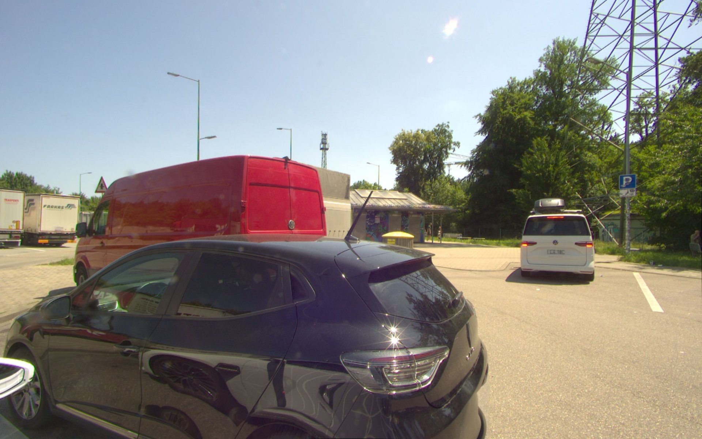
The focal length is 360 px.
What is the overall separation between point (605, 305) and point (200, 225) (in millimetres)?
7491

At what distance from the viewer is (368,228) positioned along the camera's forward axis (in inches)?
1159

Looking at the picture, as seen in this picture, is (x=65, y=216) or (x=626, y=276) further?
(x=65, y=216)

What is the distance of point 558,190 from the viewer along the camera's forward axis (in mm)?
30827

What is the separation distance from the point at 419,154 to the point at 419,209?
37049 millimetres

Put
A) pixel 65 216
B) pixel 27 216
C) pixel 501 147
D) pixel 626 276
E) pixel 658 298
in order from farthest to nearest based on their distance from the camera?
pixel 501 147 → pixel 65 216 → pixel 27 216 → pixel 626 276 → pixel 658 298

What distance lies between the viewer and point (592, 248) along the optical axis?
961 cm

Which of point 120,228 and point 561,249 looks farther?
point 561,249

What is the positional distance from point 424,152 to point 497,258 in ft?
153

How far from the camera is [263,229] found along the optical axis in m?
5.13

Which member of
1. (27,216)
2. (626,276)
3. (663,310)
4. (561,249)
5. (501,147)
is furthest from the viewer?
(501,147)

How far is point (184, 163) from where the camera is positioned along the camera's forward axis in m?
5.83

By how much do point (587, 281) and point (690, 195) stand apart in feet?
23.8

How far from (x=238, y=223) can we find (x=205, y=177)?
43.1 inches

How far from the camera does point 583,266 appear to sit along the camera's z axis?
9655 millimetres

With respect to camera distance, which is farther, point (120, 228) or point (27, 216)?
point (27, 216)

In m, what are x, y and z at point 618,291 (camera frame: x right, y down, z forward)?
(6.42, 1.50, 8.62)

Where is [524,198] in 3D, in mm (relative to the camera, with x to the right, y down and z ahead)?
(15924, -2479, 33046)

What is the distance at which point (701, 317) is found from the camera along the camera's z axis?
6056mm

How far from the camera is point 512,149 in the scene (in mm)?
49889

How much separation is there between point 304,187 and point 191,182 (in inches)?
68.8

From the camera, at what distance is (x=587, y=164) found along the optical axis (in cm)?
4813

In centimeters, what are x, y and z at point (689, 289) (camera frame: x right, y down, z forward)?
(833, 150, 884)
